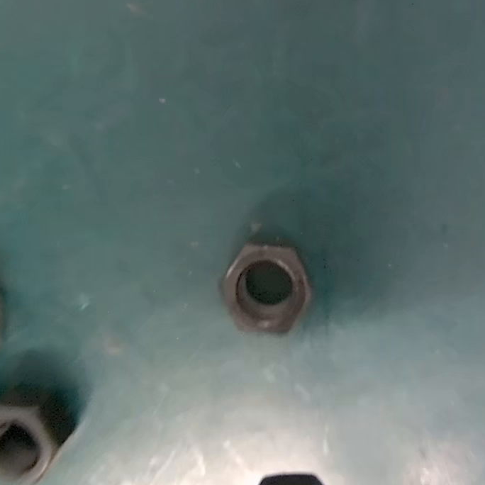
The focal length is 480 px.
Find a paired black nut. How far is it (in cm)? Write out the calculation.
Pixel: (269, 291)
Opposite edges: (221, 285), (311, 291)
Span in the image = √((311 - 221)² + (291 - 285)²) = 90 px
True span ≈ 2.2 cm
Depth = focal length · true span / span in the image = 480 · 2.2 / 90 = 11.7 cm
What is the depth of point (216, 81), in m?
0.12
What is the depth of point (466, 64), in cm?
11.7
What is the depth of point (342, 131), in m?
0.12
